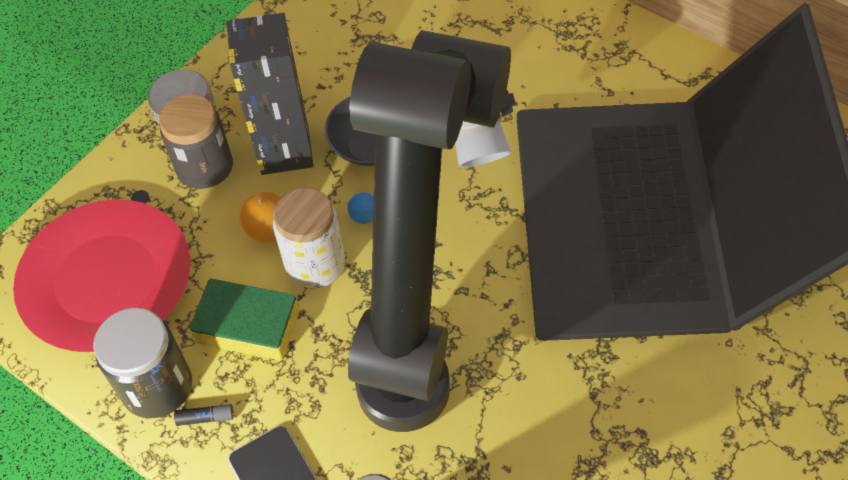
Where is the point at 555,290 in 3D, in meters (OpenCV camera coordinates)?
(0.158, 0.061, 1.350)

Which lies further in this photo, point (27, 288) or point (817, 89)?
point (27, 288)

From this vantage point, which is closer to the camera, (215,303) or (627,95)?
(215,303)

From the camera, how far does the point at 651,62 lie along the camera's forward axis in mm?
1549

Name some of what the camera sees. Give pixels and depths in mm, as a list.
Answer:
- battery [203,415]: 1278 mm
- plate [99,270]: 1403 mm

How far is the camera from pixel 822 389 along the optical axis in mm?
1281

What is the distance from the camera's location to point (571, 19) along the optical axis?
159.7 cm

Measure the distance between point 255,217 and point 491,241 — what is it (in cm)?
29.3

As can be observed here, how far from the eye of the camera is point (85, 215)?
1.436 meters

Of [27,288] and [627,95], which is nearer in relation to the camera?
[27,288]

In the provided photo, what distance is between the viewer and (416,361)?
3.871ft

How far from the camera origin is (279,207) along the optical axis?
1302 mm

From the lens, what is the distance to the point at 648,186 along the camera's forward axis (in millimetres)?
1424

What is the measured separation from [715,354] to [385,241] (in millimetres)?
456

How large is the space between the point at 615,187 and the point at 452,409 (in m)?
0.361

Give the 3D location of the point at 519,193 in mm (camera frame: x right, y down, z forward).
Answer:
(122, -60, 1442)

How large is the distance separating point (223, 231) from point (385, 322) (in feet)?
1.188

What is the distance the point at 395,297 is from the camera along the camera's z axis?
1128mm
